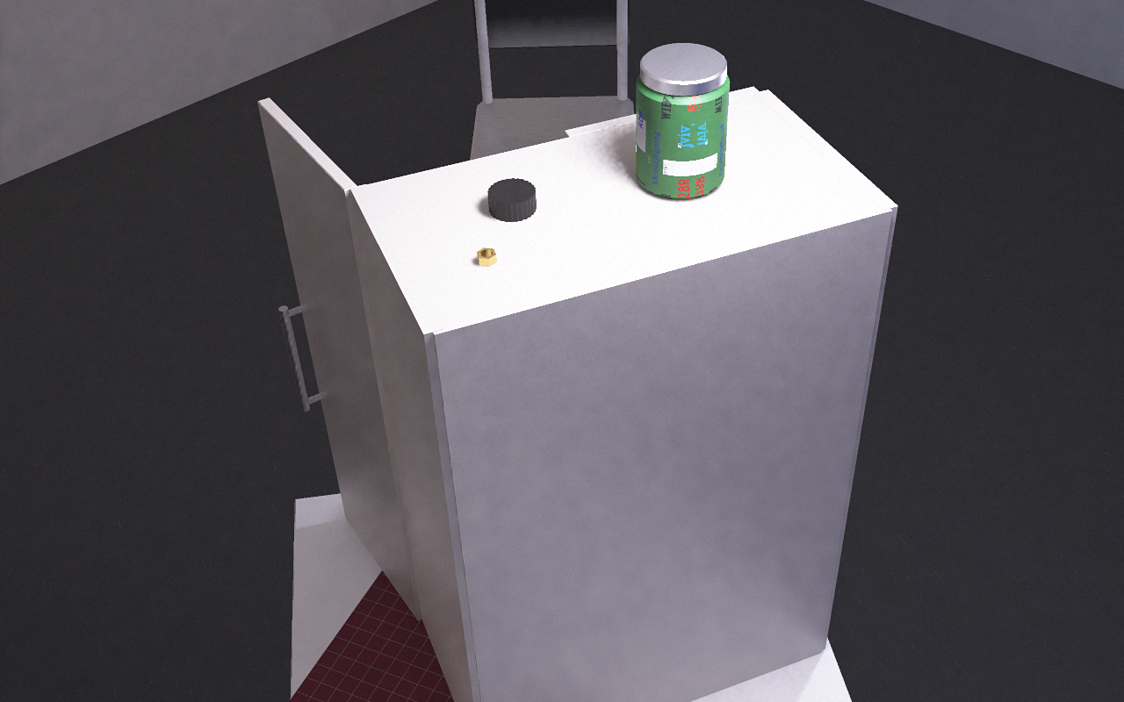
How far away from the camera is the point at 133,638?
107.49 inches

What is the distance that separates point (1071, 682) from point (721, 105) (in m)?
1.92

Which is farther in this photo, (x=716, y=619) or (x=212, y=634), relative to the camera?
(x=212, y=634)

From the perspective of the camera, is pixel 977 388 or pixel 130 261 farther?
pixel 130 261

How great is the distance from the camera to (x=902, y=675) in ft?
8.50

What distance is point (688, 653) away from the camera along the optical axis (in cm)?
146.1

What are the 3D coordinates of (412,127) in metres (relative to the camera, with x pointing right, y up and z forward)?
(-0.520, 0.776, 4.374)

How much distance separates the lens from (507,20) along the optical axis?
339.9 cm

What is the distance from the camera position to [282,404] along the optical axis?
3.29 m

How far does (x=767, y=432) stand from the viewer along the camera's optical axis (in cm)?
127.4

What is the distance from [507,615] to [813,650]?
1.536 ft

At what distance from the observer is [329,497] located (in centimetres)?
180.9

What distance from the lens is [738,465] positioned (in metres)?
1.29

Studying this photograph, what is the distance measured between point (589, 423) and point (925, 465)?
2.07m

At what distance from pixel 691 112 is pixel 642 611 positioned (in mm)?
563

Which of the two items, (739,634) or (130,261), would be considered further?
(130,261)

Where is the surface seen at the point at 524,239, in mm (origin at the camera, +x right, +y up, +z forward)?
(-34, 101, 1135)
